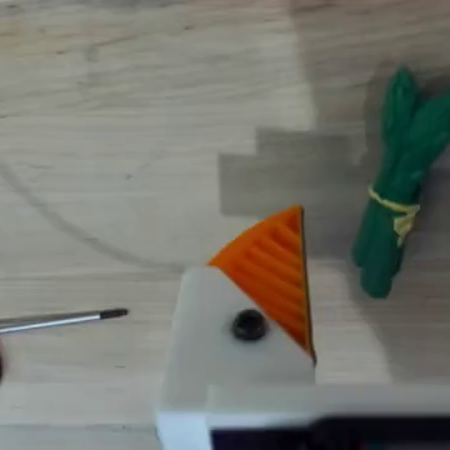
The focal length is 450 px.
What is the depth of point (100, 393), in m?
0.299
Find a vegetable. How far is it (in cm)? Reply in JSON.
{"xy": [409, 176], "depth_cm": 19.2}
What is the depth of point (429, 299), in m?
0.248
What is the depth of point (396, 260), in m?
0.212
